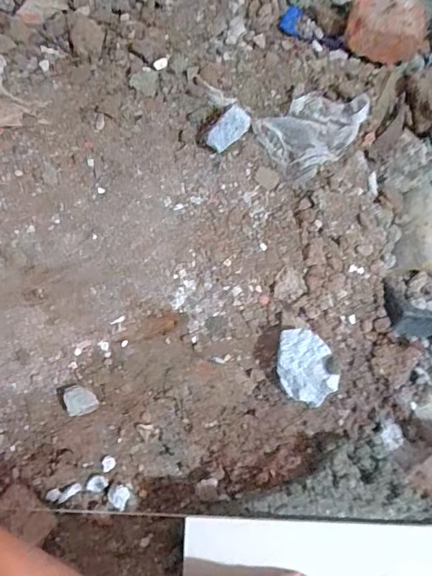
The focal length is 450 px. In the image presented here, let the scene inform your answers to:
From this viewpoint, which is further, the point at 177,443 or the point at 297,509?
the point at 177,443

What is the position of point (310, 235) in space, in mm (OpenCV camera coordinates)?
(102, -57, 489)

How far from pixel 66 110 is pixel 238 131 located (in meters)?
0.209

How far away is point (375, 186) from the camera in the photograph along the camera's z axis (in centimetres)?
51.0

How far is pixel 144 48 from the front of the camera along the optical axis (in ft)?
1.821

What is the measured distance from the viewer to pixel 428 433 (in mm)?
448

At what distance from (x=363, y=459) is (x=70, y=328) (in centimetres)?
31.6

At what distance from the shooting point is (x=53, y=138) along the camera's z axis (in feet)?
1.723

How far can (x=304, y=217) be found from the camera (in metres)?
0.493

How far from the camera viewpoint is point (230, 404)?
17.72 inches

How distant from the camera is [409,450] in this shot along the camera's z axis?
0.435 metres

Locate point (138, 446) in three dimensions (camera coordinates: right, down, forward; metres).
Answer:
(-0.075, 0.154, 0.440)

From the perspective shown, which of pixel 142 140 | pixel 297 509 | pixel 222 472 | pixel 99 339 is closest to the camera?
pixel 297 509

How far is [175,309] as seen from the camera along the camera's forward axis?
488 mm

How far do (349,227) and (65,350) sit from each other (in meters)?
0.329

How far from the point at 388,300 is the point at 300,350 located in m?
0.121

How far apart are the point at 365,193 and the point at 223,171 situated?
0.528 ft

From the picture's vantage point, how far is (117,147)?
20.65 inches

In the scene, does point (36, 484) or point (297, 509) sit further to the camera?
point (36, 484)

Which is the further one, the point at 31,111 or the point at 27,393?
the point at 31,111

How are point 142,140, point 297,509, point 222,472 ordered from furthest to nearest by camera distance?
point 142,140 > point 222,472 > point 297,509

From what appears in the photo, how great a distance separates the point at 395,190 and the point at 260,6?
29.6 cm

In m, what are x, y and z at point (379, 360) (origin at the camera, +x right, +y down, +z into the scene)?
(0.167, 0.074, 0.463)
